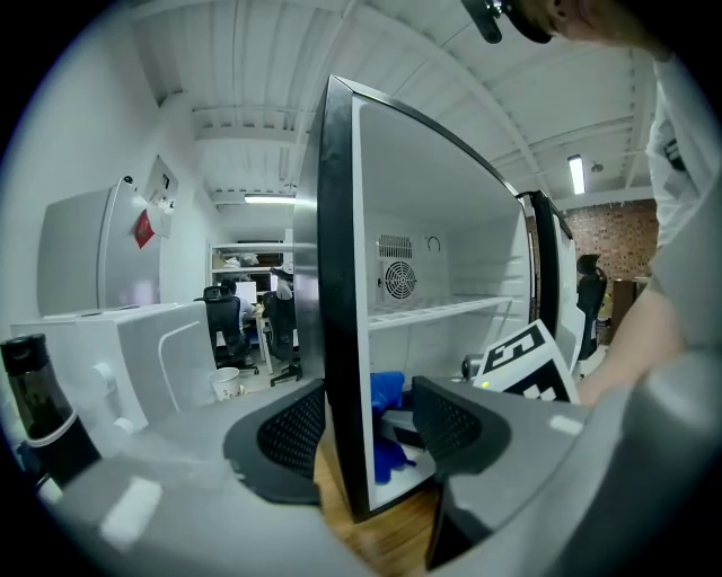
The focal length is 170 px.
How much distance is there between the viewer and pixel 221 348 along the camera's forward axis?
57.92 inches

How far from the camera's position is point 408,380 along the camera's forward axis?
392 mm

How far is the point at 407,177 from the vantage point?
0.21 meters

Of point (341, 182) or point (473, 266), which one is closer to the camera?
point (341, 182)

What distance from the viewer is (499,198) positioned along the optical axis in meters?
0.24

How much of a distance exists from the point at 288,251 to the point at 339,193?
11.348ft

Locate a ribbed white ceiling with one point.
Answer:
(260, 68)

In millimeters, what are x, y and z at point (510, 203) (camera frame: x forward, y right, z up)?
(254, 282, 179)

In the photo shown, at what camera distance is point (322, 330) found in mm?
105

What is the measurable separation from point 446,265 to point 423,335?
198 mm

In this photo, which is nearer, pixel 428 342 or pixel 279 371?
pixel 428 342

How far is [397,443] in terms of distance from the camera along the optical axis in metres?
0.13

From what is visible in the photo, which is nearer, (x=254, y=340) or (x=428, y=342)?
(x=428, y=342)

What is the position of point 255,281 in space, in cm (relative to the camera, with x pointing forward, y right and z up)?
(287.8, -212.0, 23.7)

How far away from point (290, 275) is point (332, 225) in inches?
52.34

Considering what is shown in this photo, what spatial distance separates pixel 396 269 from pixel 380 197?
0.15 m

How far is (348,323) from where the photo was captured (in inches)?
3.75

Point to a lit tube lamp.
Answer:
[578, 175]

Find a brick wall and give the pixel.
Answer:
(615, 231)

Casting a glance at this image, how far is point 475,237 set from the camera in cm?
36.1
